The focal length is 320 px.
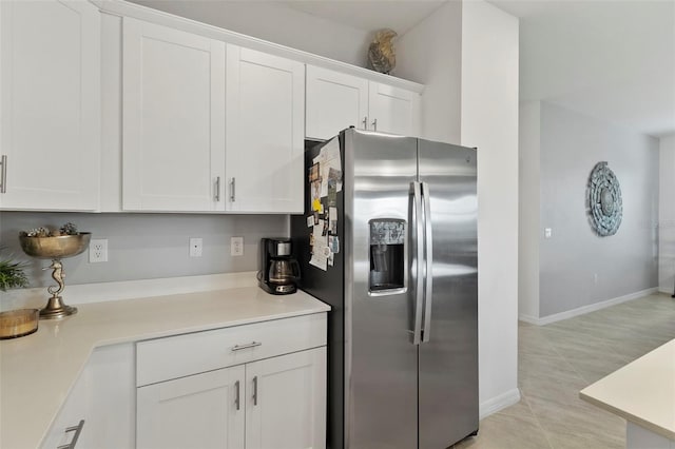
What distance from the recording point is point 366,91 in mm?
2158

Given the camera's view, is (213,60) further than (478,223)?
No

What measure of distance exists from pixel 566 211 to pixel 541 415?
10.1ft

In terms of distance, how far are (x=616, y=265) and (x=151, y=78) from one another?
6520 millimetres

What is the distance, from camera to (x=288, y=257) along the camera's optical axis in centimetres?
193

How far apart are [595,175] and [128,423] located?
5.88m

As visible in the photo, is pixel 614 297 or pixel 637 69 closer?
pixel 637 69

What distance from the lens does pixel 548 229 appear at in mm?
4102

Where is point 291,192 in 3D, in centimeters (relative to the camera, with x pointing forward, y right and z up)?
(192, -28, 19)

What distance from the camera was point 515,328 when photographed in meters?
2.39

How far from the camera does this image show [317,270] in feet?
5.90

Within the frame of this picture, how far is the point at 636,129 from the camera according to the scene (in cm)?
536

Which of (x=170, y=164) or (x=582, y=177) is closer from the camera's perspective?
(x=170, y=164)

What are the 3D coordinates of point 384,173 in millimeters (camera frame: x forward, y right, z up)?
(1578, 231, 252)

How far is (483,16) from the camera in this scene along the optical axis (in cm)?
217

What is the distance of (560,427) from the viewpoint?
2.10m

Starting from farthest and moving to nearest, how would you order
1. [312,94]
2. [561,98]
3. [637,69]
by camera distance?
[561,98]
[637,69]
[312,94]

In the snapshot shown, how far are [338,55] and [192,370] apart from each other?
2.29 m

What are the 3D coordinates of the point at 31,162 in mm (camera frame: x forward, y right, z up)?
(1258, -1201, 242)

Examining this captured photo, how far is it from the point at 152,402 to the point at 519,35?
3.42 m

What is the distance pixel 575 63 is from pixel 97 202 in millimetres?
3990

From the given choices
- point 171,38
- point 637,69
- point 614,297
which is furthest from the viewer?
point 614,297

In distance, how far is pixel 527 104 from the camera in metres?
4.09
